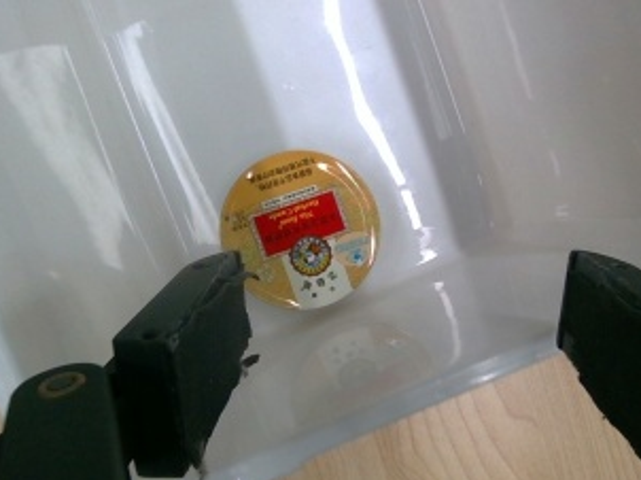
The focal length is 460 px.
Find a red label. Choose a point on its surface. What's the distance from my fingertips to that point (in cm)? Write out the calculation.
Where the fingertips would meet: at (402, 281), depth ≈ 11.2 cm
Red label: at (313, 217), depth ≈ 20.0 cm
Ahead = object depth − fingertip depth = 20.0 − 11.2 = 8.8 cm
Right of the fingertips ≈ -3.2 cm
Down from the fingertips ≈ -2.2 cm
Total distance = √(ahead² + right² + down²) = √(8.8² + (-3.2)² + (-2.2)²) = 9.6 cm
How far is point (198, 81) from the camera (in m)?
0.216
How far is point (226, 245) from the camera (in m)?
0.197
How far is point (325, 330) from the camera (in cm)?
21.7
